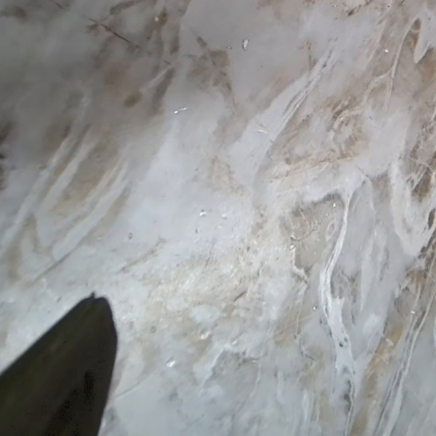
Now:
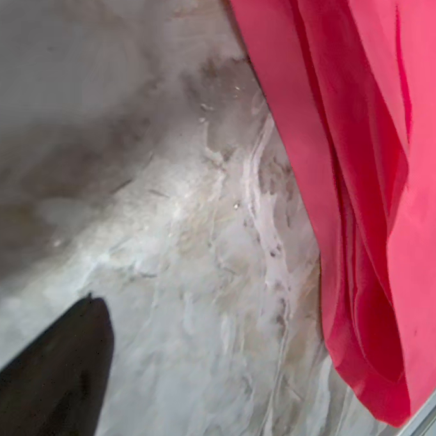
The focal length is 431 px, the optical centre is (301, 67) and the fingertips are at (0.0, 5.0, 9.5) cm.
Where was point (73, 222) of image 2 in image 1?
[211, 321]
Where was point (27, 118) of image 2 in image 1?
[188, 255]
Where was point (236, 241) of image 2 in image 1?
[314, 334]
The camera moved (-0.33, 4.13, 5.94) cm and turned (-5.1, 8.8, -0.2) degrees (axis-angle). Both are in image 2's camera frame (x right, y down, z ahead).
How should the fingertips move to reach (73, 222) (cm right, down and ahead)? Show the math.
In image 1: (211, 321)
Lens distortion: small
Corrected for the turn = (211, 321) rotated by (5.1, -8.8, 0.2) degrees = (144, 281)
Disparity in x = 144 - 73 = 71 px
Pixels from centre = 144 - 301 = -157 px
Depth = (focal length * move right - pixels from centre * move ahead) / disparity = (431 * (-0.33) - (-157) * 5.94) / 71 = (-142.23 - (-932.58)) / 71 = 790.35 / 71 = 11.1 cm
Right of the camera: about -5.9 cm
Down from the camera: about 3.7 cm
Offset = (right, down, depth) - fingertips = (-5.9, 3.7, 11.1) - (0.0, 5.0, 9.5) = (-5.9, -1.3, 1.6) cm
Between the fingers? no
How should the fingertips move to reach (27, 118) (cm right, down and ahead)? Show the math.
In image 1: (188, 255)
Lens distortion: small, but non-square pixels can throw off triangulation
Estimated depth: about 10.3 cm
Right of the camera = (x - centre x) * depth / focal length = (27 - 301) * 10.3 / 431 = -6.5 cm
Down from the camera = (y - centre y) * depth / focal length = (118 - 67) * 10.3 / 431 = 1.2 cm
Offset = (right, down, depth) - fingertips = (-6.5, 1.2, 10.3) - (0.0, 5.0, 9.5) = (-6.5, -3.8, 0.8) cm
Between the fingers? no
